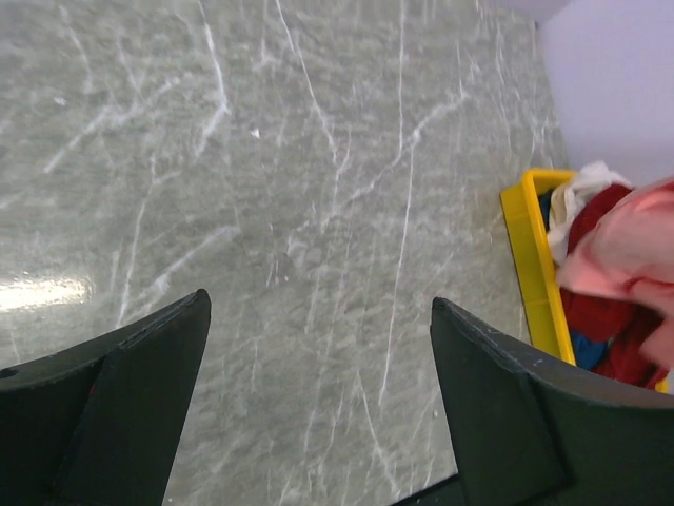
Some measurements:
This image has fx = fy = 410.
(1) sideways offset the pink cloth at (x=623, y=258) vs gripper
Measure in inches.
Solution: Right: 12.7 inches
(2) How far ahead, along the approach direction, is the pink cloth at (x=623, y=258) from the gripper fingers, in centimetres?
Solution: 20.8 centimetres
